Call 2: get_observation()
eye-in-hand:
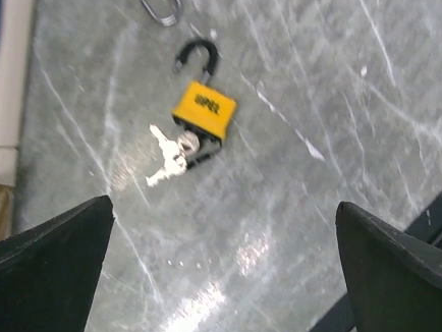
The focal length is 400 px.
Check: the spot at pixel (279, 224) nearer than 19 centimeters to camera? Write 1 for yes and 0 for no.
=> 0
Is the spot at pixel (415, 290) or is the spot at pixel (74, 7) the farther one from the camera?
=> The spot at pixel (74, 7) is further away.
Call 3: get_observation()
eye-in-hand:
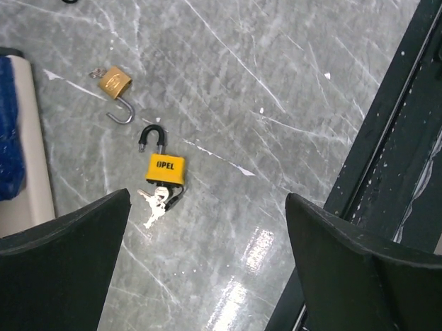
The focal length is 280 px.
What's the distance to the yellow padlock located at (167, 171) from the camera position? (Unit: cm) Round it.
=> Close to 35 centimeters.
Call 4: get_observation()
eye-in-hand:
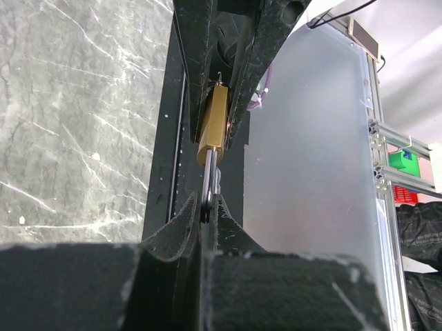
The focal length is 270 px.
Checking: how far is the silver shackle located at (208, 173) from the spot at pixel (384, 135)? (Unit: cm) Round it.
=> About 72 centimeters apart.
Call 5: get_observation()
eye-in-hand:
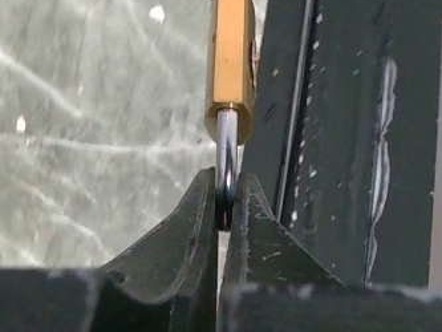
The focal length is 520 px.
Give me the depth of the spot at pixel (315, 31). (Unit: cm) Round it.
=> 37 centimeters, roughly.
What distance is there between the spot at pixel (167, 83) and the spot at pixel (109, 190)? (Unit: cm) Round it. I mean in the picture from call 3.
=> 17 centimeters
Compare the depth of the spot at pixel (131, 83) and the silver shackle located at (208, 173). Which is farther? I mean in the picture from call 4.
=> The spot at pixel (131, 83) is deeper.
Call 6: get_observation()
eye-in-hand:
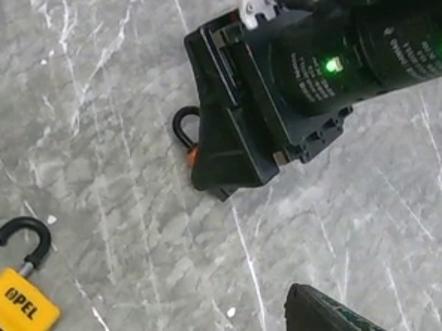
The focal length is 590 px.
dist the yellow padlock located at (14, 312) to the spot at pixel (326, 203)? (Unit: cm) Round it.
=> approx 27 centimeters
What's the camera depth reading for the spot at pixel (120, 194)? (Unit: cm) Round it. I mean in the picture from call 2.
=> Approximately 36 centimeters.
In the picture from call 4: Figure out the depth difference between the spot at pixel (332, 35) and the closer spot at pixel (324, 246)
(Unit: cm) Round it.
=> Something like 19 centimeters.
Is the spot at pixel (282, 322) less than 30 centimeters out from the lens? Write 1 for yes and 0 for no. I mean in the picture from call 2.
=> 0
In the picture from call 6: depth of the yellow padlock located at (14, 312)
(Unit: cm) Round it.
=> Looks like 32 centimeters.
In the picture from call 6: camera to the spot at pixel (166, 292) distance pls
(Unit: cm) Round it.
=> Looks like 40 centimeters.
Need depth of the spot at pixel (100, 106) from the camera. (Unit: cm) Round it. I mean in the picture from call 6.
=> 43 centimeters from the camera.
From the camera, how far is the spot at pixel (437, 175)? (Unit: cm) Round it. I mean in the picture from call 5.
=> Roughly 39 centimeters.
